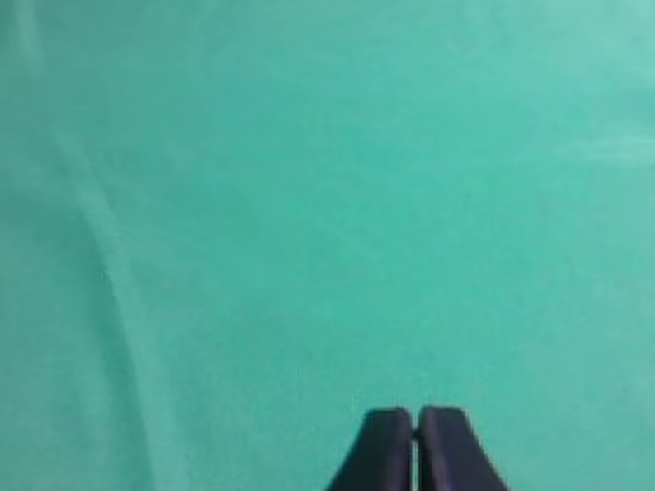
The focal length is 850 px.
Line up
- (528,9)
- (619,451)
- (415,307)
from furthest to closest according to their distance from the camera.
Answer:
(528,9) > (415,307) > (619,451)

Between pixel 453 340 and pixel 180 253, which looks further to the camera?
pixel 180 253

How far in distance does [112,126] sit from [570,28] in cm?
24.8

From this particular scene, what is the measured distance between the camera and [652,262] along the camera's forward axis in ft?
1.047

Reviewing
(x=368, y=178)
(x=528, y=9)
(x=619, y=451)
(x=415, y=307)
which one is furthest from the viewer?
(x=528, y=9)

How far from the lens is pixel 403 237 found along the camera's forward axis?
349mm

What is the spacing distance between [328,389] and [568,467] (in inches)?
3.31

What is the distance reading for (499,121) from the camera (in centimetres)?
40.4

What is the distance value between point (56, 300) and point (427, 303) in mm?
144

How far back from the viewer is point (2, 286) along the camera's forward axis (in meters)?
0.354

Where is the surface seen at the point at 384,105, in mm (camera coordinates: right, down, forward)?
(28, -70, 427)

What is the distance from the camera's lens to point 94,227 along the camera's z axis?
37.8 centimetres

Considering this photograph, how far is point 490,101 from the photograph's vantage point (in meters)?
0.418

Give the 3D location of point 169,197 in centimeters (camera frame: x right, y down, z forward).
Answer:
(-6.9, -2.1, 38.9)

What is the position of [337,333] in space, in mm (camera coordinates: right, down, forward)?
(4, 32, 313)

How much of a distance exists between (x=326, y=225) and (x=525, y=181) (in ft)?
0.290

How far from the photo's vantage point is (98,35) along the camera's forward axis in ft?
1.670

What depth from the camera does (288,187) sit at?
38.4 centimetres

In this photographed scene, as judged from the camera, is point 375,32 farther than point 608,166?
Yes

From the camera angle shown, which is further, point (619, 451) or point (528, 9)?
point (528, 9)

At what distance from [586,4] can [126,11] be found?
0.271 m

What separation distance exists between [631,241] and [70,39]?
0.339 metres

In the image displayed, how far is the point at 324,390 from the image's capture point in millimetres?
293
